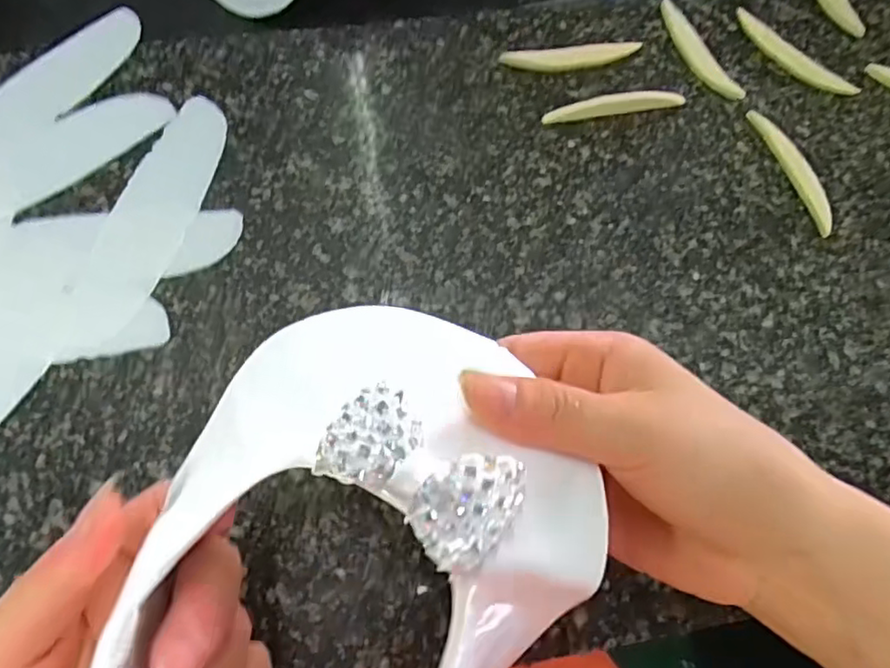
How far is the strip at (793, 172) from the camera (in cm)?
34.5
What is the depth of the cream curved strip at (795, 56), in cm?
37.0
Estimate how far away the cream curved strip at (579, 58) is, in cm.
36.6
